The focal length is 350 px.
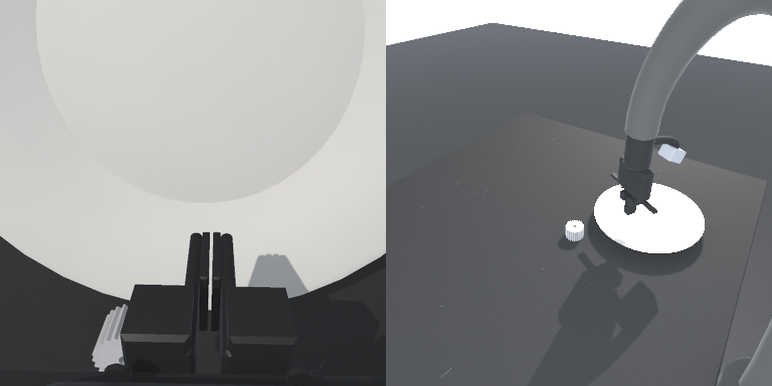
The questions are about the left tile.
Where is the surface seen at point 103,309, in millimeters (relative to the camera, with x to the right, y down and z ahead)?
(-49, 65, 199)

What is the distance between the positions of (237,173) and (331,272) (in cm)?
6.0

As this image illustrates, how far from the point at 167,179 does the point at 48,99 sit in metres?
0.06

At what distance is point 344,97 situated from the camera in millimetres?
134

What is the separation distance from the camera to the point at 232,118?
0.14m

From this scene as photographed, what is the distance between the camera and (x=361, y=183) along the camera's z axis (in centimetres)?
14.1

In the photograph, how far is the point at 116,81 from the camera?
0.454 feet

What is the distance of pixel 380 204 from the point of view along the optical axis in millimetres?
139

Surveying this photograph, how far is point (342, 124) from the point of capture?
0.14 m

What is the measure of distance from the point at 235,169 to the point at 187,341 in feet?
0.31

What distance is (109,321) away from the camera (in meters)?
0.19

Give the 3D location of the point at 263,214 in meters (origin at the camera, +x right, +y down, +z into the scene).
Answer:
(0.032, 0.010, 0.157)

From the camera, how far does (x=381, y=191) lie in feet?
0.45

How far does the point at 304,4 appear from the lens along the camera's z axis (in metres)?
0.12

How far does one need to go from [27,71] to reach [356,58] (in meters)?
0.12

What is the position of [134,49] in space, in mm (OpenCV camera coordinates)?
(-22, -54, 133)
